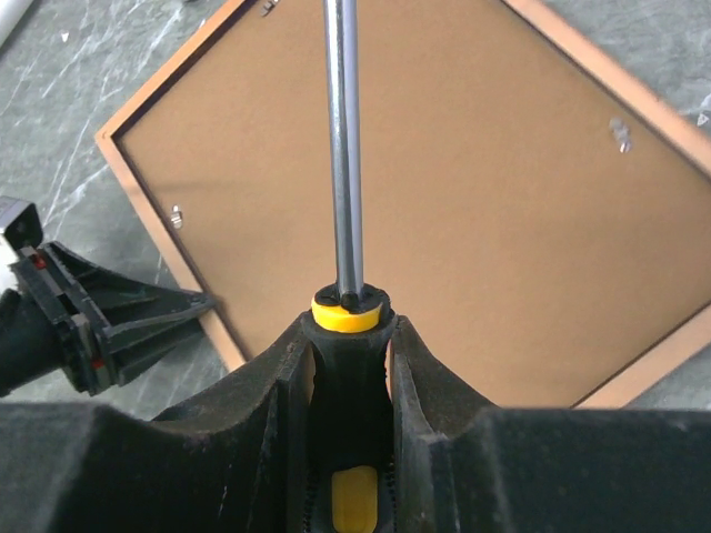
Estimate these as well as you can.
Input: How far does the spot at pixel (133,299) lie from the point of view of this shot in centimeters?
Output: 35.0 cm
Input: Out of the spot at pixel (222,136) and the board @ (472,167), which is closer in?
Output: the board @ (472,167)
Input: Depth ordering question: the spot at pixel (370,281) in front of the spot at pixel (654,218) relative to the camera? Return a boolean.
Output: false
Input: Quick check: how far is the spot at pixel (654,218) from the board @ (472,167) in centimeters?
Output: 12.1 cm
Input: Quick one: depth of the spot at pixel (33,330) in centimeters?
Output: 30.9 cm
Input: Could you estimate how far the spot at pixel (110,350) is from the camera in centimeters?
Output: 31.7 cm
